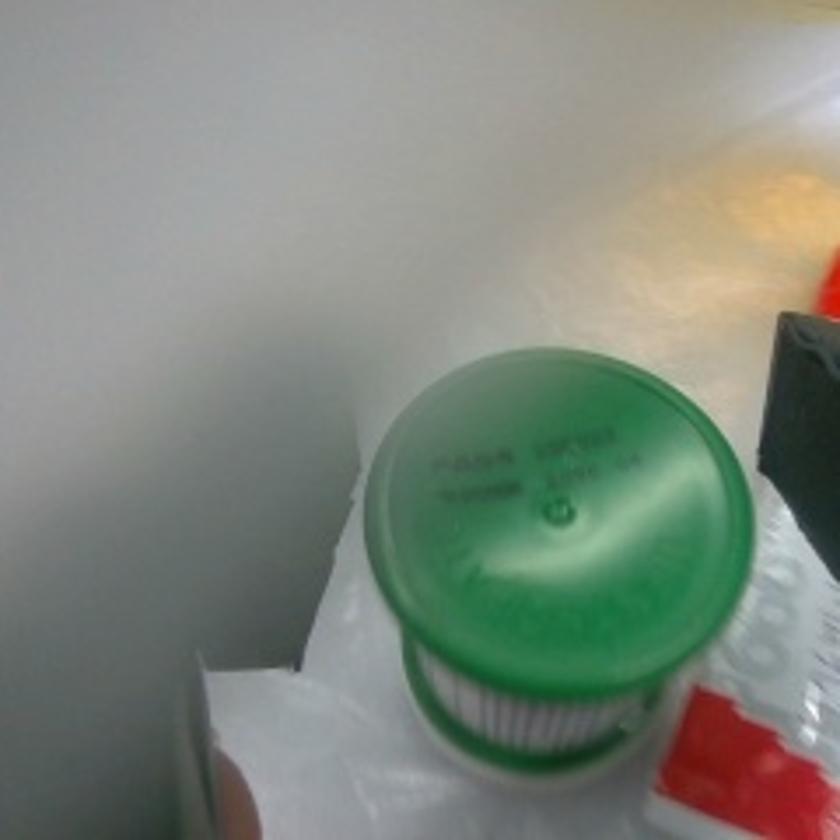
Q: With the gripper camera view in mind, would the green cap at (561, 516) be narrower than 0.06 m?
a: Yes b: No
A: a
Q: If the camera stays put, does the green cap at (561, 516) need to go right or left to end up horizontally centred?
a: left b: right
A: a
